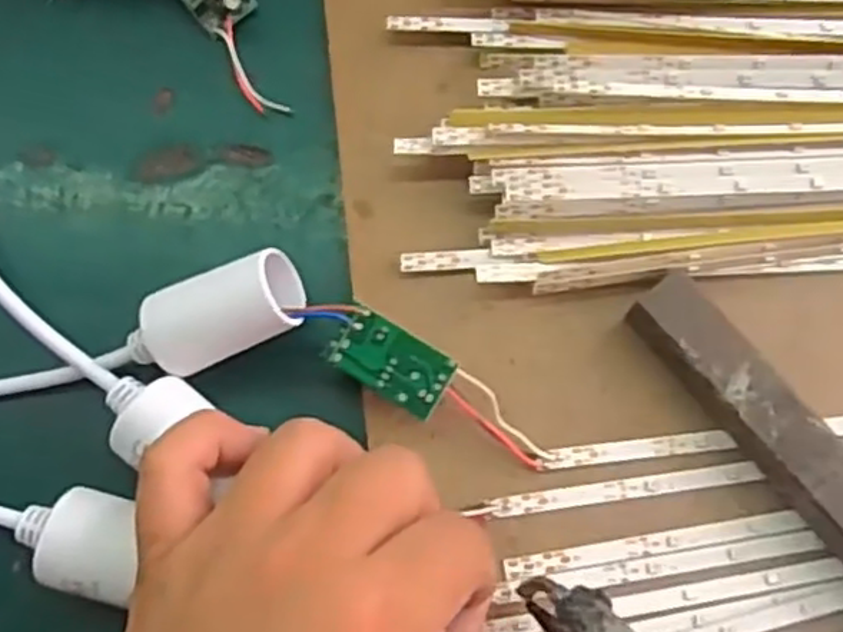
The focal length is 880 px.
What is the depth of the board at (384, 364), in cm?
26.6
